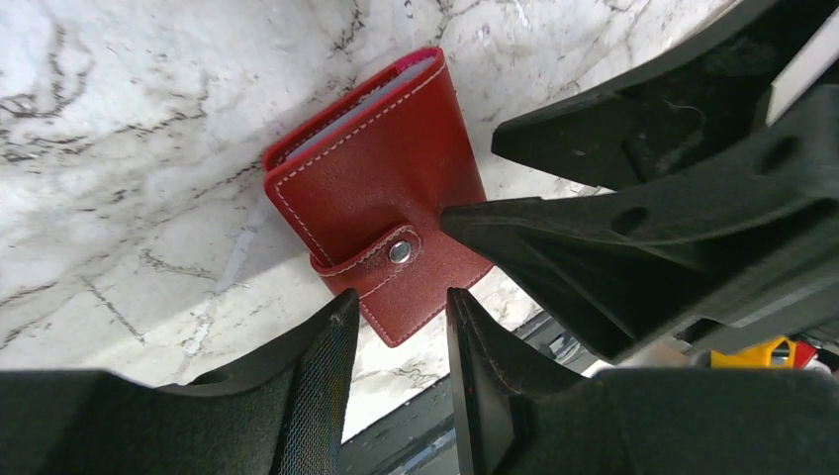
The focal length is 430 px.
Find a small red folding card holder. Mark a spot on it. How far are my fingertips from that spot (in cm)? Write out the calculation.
Where the fingertips would meet: at (402, 296), depth ~ 14.9 cm
Small red folding card holder: at (368, 170), depth ~ 14.4 cm
Ahead = object depth - fingertip depth = 14.4 - 14.9 = -0.5 cm
Right of the fingertips ~ -1.1 cm
Down from the fingertips ~ -4.3 cm
Distance = sqrt(ahead**2 + right**2 + down**2) = sqrt((-0.5)**2 + (-1.1)**2 + (-4.3)**2) = 4.5 cm
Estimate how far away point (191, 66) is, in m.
0.118
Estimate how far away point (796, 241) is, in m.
0.076
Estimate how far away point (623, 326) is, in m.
0.132
